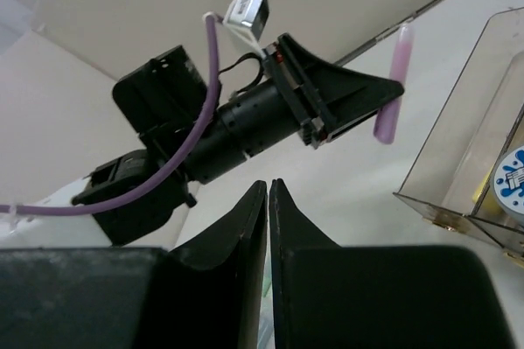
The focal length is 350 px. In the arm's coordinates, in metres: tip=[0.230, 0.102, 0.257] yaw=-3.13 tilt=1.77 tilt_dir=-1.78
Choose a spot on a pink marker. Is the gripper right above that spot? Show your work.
Pink marker: pixel (387, 116)
Going straight down, the gripper lands: below the picture
Offset right in the picture ≈ 0.027 m
Offset up in the picture ≈ 0.161 m
Picture right, in the arm's axes = (cos(yaw), sin(yaw)) = (cos(-3.13), sin(-3.13)) = (-1.000, -0.012)
Picture up, in the arm's axes = (-sin(yaw), cos(yaw)) = (0.012, -1.000)
Move = offset right × picture right + offset up × picture up = 0.027 × (-1.000, -0.012) + 0.161 × (0.012, -1.000) = (-0.025, -0.161) m
New position = tip + move = (0.230, 0.102) + (-0.025, -0.161) = (0.205, -0.059) m
Length of the move = √((-0.025)² + (-0.161)²) = 0.163 m
Lined up (within 0.02 m)? 0.163 ≥ 0.02, so no
